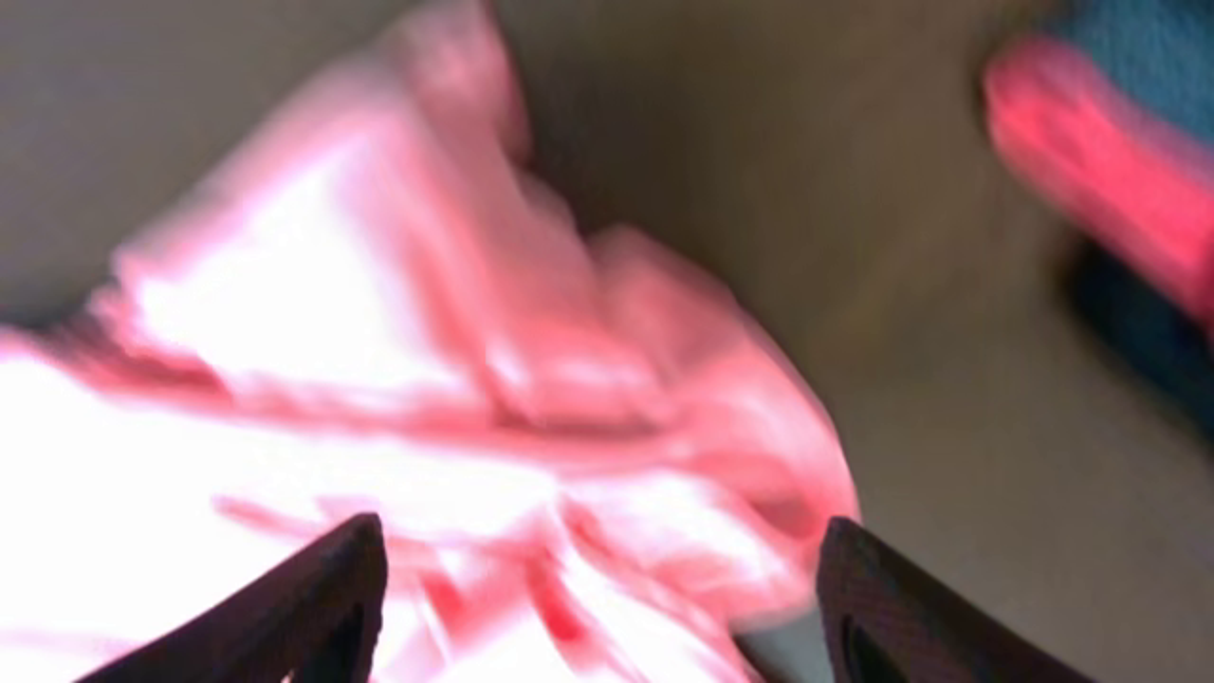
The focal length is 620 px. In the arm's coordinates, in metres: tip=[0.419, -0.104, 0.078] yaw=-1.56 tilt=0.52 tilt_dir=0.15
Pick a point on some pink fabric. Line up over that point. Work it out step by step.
Pink fabric: pixel (365, 344)
Going straight down, the gripper lands at: (622, 492)
Error right in the picture: about -0.072 m
Error up in the picture: about 0.039 m
Picture right, in the arm's axes = (cos(yaw), sin(yaw)) = (cos(-1.56), sin(-1.56)) = (0.011, -1.000)
Picture up, in the arm's axes = (-sin(yaw), cos(yaw)) = (1.000, 0.011)
Move = error right * picture right + error up * picture up = -0.072 * (0.011, -1.000) + 0.039 * (1.000, 0.011) = (0.038, 0.072) m
Target = tip + move = (0.419, -0.104) + (0.038, 0.072) = (0.457, -0.032) m
Distance to move = sqrt(0.038^2 + 0.072^2) = 0.081 m
Lined up already (within 0.02 m)? 0.081 >= 0.02, so no
